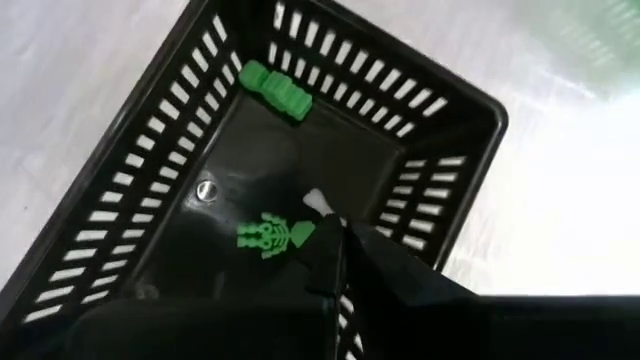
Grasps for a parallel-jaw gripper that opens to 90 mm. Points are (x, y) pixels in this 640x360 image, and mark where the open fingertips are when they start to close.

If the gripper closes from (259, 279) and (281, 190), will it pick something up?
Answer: Yes

